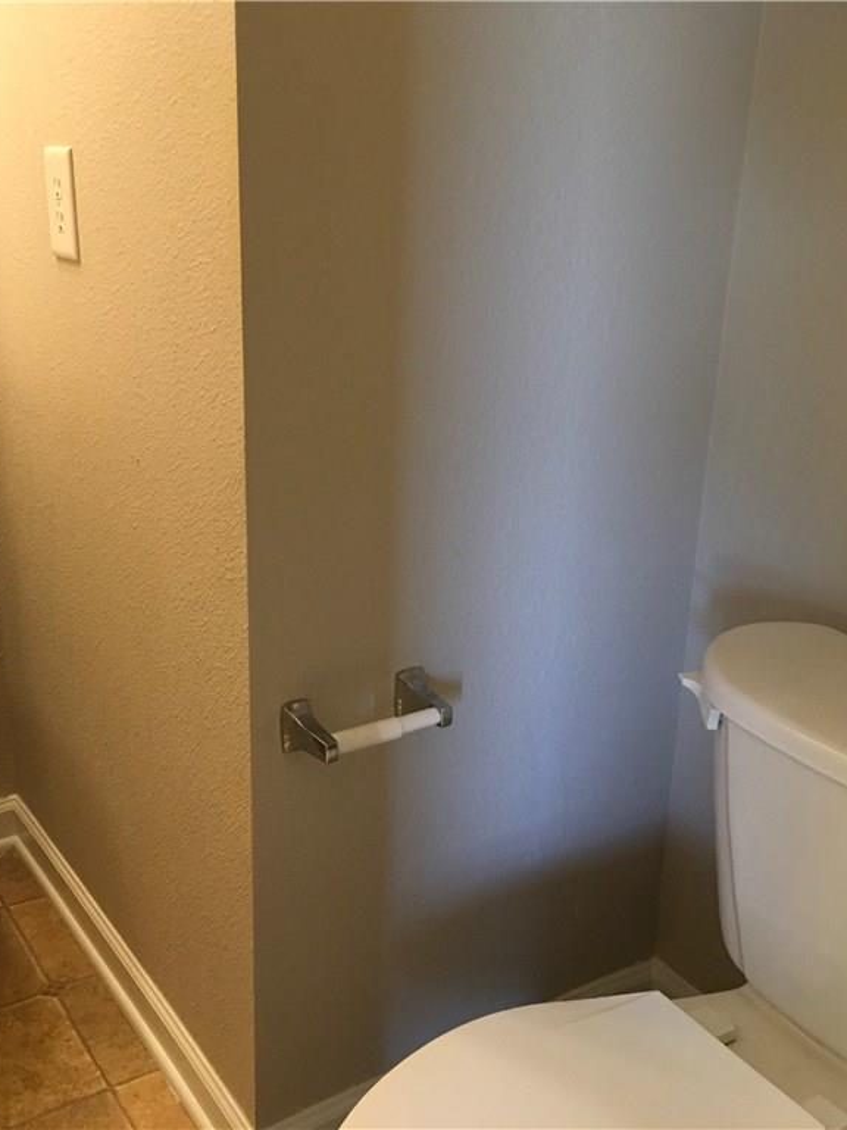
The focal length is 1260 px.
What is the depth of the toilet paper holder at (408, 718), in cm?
131.1
